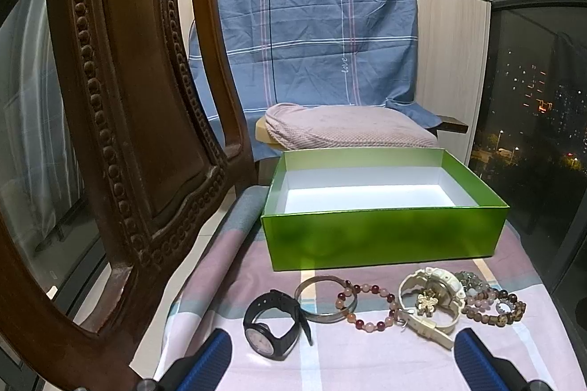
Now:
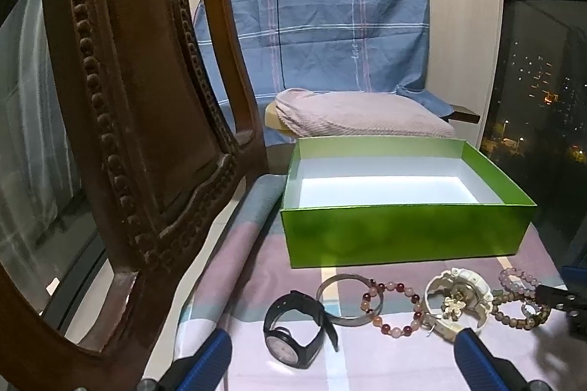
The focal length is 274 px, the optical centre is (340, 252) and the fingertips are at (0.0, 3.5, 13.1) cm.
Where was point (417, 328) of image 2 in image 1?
[391, 324]
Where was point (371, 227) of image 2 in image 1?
[349, 231]
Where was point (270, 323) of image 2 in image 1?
[251, 319]
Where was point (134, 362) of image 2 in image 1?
[124, 347]
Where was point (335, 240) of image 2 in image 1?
[315, 244]
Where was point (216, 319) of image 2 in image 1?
[201, 314]
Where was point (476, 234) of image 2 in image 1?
[451, 237]
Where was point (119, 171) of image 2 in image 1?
[117, 179]
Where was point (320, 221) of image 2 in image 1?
[300, 226]
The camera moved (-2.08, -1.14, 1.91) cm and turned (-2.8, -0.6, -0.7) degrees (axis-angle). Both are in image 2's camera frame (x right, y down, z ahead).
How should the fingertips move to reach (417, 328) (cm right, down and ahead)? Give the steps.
Match in image 1: (391, 324)
Lens distortion: too large to triangulate
Depth by eye ≈ 22.6 cm
Right of the camera ≈ 6.6 cm
Down from the camera ≈ 6.6 cm
Offset = (right, down, depth) − fingertips = (6.6, 6.6, 22.6) − (0.0, 3.5, 13.1) = (6.6, 3.1, 9.5) cm
Is that point where the fingertips would close? no
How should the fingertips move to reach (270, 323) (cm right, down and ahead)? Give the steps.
Match in image 1: (251, 319)
Lens distortion: small
Corrected for the turn = (251, 319) rotated by (2.8, 0.6, 0.7) degrees = (254, 304)
Parallax in y = 304 − 323 = -19 px
Pixels from centre = 304 − 252 = 52 px
Depth = (focal length × move down − pixels from centre × move ahead) ÷ parallax = (274 × (-1.14) − 52 × 1.91) ÷ (-19) = (-312.36 − 99.32) ÷ (-19) = -411.68 ÷ (-19) = 21.7 cm
Right of the camera ≈ -5.9 cm
Down from the camera ≈ 5.8 cm
Offset = (right, down, depth) − fingertips = (-5.9, 5.8, 21.7) − (0.0, 3.5, 13.1) = (-5.9, 2.3, 8.6) cm
Is that point where the fingertips would close? no
